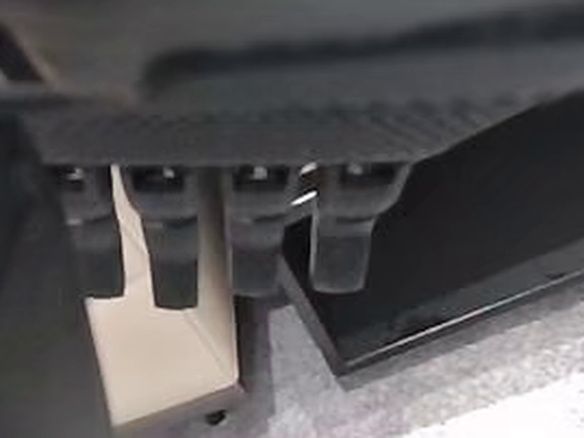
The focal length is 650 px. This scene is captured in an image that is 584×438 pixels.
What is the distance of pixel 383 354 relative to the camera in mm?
575

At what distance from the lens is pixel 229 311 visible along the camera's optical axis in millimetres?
603

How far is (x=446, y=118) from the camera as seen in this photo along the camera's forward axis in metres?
0.07

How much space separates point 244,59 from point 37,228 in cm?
2.7

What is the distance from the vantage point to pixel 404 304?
576 mm

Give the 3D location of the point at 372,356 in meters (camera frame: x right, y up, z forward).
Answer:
(0.068, -0.119, 0.574)

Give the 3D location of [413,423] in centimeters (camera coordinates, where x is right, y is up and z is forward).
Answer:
(10.0, -16.8, 54.2)

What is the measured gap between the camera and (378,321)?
0.58 meters

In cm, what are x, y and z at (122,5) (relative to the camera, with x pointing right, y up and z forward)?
(-1.4, 1.7, 5.6)

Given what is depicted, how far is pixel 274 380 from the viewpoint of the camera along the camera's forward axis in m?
0.64

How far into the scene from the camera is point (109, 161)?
82 mm

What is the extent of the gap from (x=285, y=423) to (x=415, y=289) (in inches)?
6.68

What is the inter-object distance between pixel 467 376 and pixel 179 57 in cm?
54.1

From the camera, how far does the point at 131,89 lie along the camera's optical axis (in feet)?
0.21

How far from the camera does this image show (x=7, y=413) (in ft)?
0.20
